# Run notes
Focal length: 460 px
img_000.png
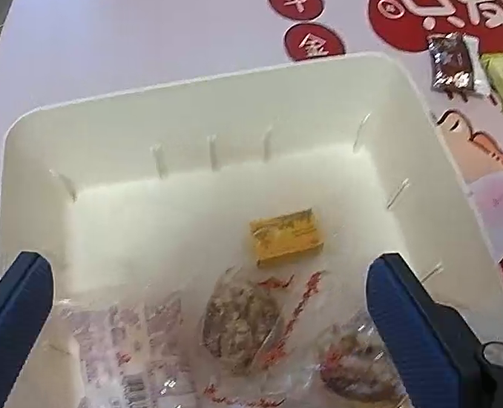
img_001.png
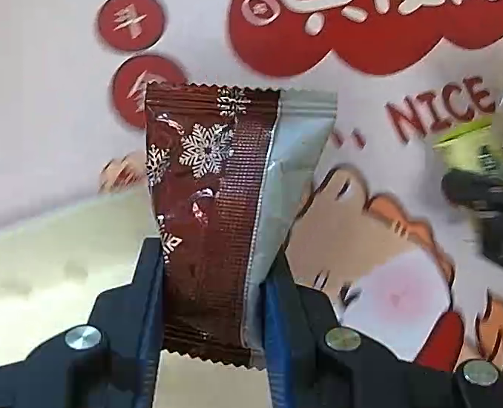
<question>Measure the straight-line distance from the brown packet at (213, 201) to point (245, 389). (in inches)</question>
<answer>6.5 in</answer>
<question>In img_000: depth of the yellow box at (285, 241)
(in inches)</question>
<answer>11.0 in</answer>
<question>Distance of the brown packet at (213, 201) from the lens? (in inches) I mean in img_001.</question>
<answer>4.2 in</answer>
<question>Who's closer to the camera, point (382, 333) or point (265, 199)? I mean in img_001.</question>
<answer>point (265, 199)</answer>
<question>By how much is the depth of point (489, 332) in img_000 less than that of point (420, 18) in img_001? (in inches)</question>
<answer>4.4 in</answer>
